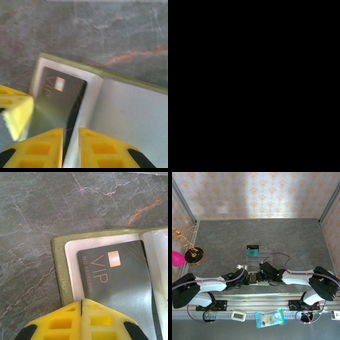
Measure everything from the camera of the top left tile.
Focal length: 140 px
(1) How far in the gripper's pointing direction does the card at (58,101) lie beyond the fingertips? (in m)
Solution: 0.035 m
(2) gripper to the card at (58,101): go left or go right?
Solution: left
